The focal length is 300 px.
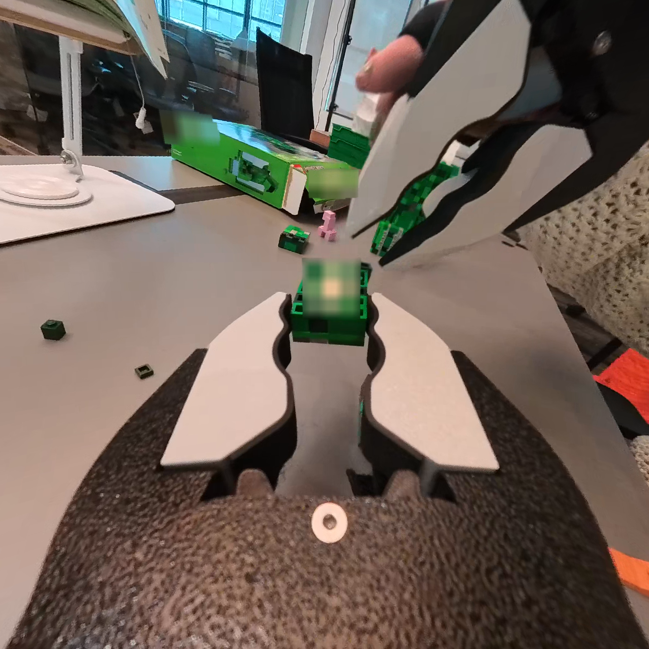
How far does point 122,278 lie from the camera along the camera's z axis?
25.3 centimetres

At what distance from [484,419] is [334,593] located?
5.0cm

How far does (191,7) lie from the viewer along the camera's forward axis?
4.07m

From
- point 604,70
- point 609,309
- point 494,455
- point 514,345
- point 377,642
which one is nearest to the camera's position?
point 377,642

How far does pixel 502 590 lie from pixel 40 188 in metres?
0.46

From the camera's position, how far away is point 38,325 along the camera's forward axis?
19.3 centimetres

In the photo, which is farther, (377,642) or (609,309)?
(609,309)

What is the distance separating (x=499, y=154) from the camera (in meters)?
0.12

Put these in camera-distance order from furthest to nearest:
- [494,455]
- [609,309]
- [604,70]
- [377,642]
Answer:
[609,309] → [604,70] → [494,455] → [377,642]

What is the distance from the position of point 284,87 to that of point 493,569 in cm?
171.5

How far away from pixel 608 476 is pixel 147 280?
16.06 inches

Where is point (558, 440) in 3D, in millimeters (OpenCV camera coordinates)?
(195, 95, 248)

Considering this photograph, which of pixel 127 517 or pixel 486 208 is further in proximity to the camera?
pixel 486 208

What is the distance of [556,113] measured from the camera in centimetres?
11.9

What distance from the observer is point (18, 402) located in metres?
0.15

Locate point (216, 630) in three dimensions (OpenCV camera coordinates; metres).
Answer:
(-0.014, 0.040, 0.040)

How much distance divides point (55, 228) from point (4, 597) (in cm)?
28.7

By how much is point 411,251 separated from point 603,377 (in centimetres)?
157.4

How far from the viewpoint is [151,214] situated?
35.9 cm

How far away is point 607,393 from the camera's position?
0.46 metres

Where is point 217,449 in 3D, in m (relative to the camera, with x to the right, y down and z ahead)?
(-0.023, 0.027, 0.065)

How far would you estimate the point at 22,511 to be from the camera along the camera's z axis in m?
0.12

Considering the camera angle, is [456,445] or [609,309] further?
[609,309]
